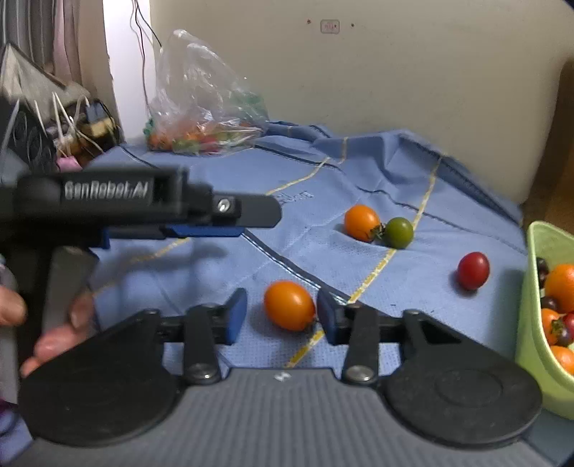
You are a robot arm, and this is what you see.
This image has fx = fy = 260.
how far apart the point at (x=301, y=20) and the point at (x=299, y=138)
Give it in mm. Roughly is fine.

215 mm

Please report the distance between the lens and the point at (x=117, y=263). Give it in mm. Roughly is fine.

217 mm

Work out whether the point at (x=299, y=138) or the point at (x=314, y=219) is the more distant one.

the point at (x=299, y=138)

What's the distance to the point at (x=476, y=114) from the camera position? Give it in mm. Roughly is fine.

264 mm

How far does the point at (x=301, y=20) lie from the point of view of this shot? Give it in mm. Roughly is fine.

341 mm

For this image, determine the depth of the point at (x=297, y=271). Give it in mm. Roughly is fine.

204 mm

